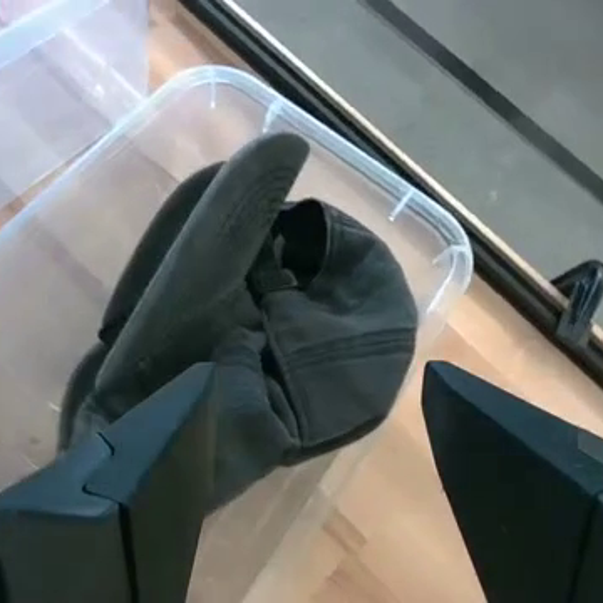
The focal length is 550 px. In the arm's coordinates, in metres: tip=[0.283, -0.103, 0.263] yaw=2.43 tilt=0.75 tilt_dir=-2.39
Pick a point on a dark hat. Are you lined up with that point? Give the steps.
Dark hat: pixel (262, 290)
Going straight down, the gripper lands at: (288, 448)
Gap right in the image ≈ -0.005 m
Gap up in the image ≈ 0.092 m
Image right, in the arm's axes = (cos(yaw), sin(yaw)) = (cos(2.43), sin(2.43)) = (-0.757, 0.653)
Image up, in the arm's axes = (-sin(yaw), cos(yaw)) = (-0.653, -0.757)
Move = gap right · image right + gap up · image up = -0.005 · (-0.757, 0.653) + 0.092 · (-0.653, -0.757) = (-0.056, -0.073) m
Goal = tip + move = (0.283, -0.103) + (-0.056, -0.073) = (0.227, -0.176) m
Distance to move = √((-0.056)² + (-0.073)²) = 0.092 m
Lined up (within 0.02 m)? 0.092 ≥ 0.02, so no
